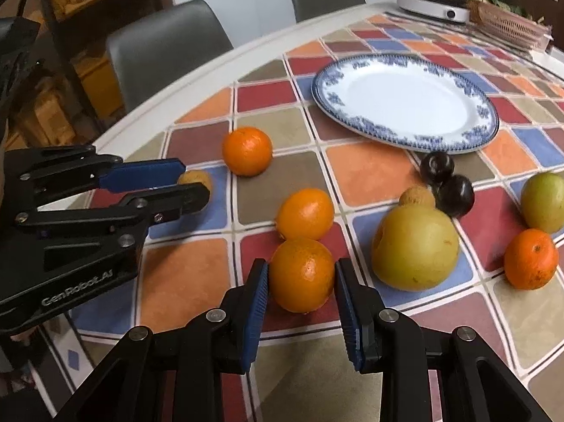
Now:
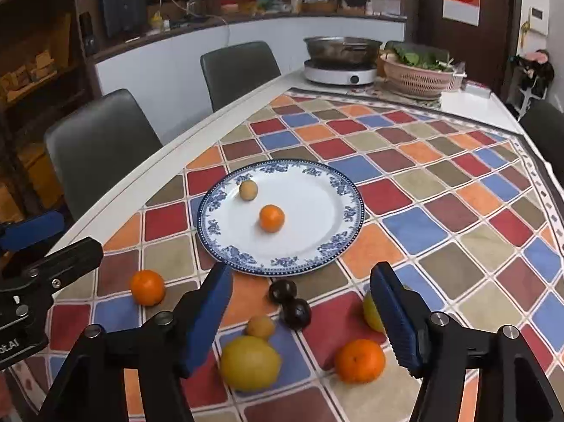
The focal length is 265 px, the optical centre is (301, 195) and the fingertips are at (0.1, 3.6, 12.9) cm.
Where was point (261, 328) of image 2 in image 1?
[424, 201]
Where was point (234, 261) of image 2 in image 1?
[369, 129]
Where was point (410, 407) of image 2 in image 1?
out of view
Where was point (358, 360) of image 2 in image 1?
[540, 250]
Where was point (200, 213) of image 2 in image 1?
[316, 85]
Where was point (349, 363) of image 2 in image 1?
[528, 253]
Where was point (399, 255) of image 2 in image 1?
[532, 164]
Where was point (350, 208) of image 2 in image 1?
[482, 108]
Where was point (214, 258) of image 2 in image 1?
[343, 125]
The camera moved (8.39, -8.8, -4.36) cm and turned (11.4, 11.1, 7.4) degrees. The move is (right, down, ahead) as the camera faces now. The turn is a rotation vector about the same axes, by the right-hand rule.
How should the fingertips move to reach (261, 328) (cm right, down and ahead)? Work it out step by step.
In image 1: (424, 201)
Lens distortion: too large to triangulate
Depth by eye ≈ 20.7 cm
Right of the camera ≈ -3.5 cm
Down from the camera ≈ 11.6 cm
Offset = (right, down, depth) - fingertips = (-3.5, 11.6, 20.7) - (0.1, 3.6, 12.9) = (-3.6, 8.0, 7.8) cm
Between the fingers? no
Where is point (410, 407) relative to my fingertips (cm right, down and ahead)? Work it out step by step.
In image 1: out of view, so can't triangulate
Depth by eye ≈ 15.7 cm
Right of the camera ≈ 9.3 cm
Down from the camera ≈ 18.1 cm
Offset = (right, down, depth) - fingertips = (9.3, 18.1, 15.7) - (0.1, 3.6, 12.9) = (9.2, 14.5, 2.8) cm
Between the fingers? no
